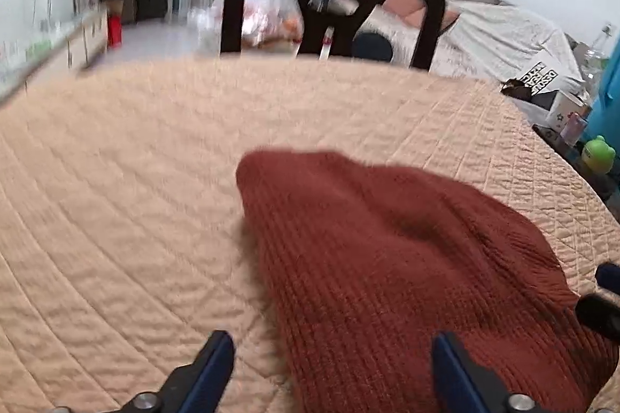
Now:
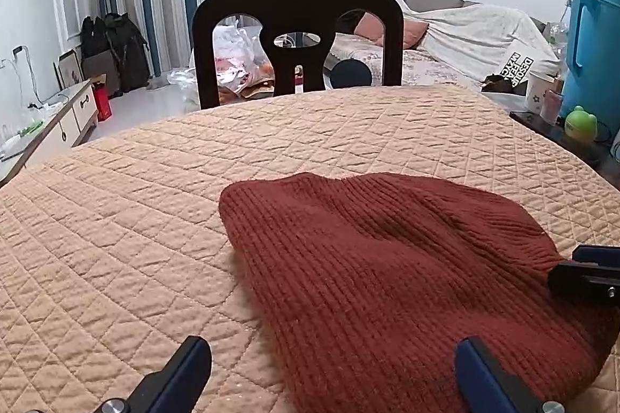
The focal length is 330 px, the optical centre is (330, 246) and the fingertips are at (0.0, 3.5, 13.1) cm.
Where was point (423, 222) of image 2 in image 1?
[452, 231]
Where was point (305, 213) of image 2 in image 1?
[337, 195]
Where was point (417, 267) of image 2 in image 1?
[442, 280]
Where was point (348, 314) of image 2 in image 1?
[373, 325]
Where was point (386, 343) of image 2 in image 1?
[409, 364]
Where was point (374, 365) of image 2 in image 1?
[397, 386]
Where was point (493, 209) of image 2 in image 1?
[517, 229]
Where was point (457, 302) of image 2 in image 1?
[476, 323]
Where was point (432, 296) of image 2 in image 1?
[453, 314]
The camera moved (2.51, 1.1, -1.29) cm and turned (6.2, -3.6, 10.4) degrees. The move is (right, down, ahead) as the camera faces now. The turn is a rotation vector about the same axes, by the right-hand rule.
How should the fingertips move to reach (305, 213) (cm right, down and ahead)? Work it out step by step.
Same point in image 1: (337, 195)
Lens distortion: small
Without the rotation = (337, 195) rotated by (-6.2, 3.6, -10.4) degrees = (351, 229)
Parallax in x = 351 - 305 = 46 px
Pixels from centre = 351 - 330 = 21 px
Depth = (focal length * move right - pixels from centre * move ahead) / parallax = (330 * 2.51 - 21 * (-1.29)) / 46 = (828.3 - (-27.09)) / 46 = 855.39 / 46 = 18.6 cm
Right of the camera = (x - centre x) * depth / focal length = (305 - 330) * 18.6 / 330 = -1.4 cm
Down from the camera = (y - centre y) * depth / focal length = (213 - 246) * 18.6 / 330 = -1.9 cm
From the fingertips = (right, down, depth) - fingertips = (-1.4, -1.9, 18.6) - (0.0, 3.5, 13.1) = (-1.4, -5.4, 5.5) cm
Would closing now pinch that exact spot? no
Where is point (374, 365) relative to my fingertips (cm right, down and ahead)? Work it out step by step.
Same point in image 1: (397, 386)
Lens distortion: large, but it mostly cancels out here
Without the rotation = (397, 386) rotated by (-6.2, 3.6, -10.4) degrees = (452, 415)
Parallax in x = 452 - 374 = 78 px
Pixels from centre = 452 - 330 = 122 px
Depth = (focal length * move right - pixels from centre * move ahead) / parallax = (330 * 2.51 - 122 * (-1.29)) / 78 = (828.3 - (-157.38)) / 78 = 985.68 / 78 = 12.6 cm
Right of the camera ~ 1.8 cm
Down from the camera ~ 4.8 cm
From the fingertips = (right, down, depth) - fingertips = (1.8, 4.8, 12.6) - (0.0, 3.5, 13.1) = (1.8, 1.3, -0.5) cm
Would closing now pinch that exact spot? maybe
